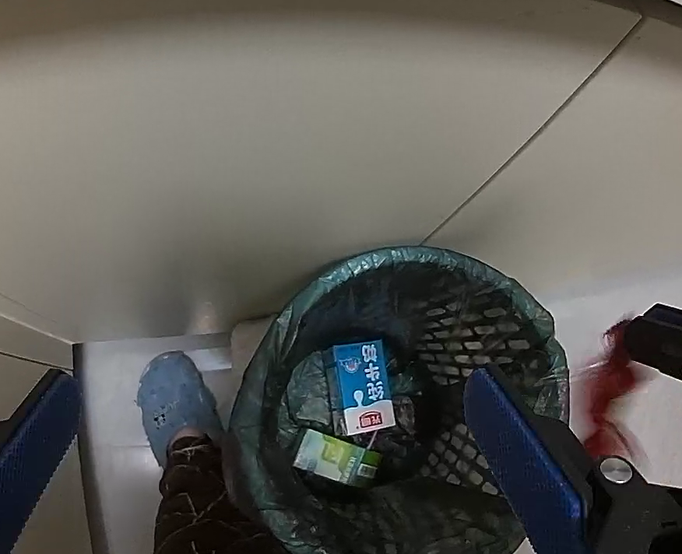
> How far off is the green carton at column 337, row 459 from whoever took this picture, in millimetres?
530 millimetres
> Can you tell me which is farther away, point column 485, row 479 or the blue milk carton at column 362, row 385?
the blue milk carton at column 362, row 385
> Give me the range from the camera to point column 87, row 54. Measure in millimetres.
125 millimetres
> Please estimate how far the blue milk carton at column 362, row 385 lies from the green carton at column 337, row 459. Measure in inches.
3.6 inches
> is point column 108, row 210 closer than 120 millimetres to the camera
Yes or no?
no
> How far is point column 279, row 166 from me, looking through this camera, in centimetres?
22.9 centimetres
